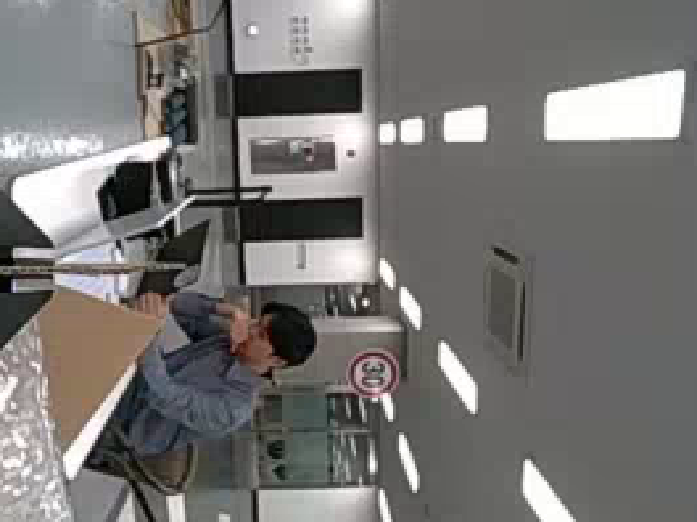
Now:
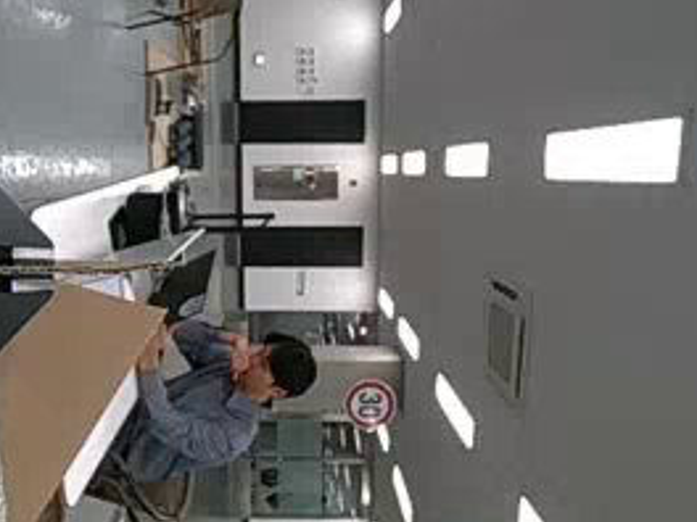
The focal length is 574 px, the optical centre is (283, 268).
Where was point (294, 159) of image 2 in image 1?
[290, 131]
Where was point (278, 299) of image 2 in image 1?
[279, 273]
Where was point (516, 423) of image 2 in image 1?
[518, 387]
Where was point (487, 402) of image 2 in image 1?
[489, 368]
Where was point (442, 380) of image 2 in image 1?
[444, 349]
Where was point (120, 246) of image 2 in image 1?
[110, 217]
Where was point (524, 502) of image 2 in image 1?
[529, 466]
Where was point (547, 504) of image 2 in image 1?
[553, 469]
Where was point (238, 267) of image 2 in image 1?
[238, 242]
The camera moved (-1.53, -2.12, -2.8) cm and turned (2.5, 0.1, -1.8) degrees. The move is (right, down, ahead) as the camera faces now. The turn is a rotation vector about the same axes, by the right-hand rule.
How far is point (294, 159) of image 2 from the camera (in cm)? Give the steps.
In image 1: (290, 131)
Lens distortion: small
Corrected for the turn = (290, 131) rotated by (-2.5, -0.1, 1.8) degrees = (293, 157)
Shift in y = 157 - 159 = -2 px, too small to triangulate
Estimated depth ≈ 998.9 cm
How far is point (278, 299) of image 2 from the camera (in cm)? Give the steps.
In image 1: (279, 273)
Lens distortion: small
Corrected for the turn = (279, 273) rotated by (-2.5, -0.1, 1.8) degrees = (277, 298)
Shift in x = 277 - 278 = -1 px, too small to triangulate
Estimated depth ≈ 1053.2 cm
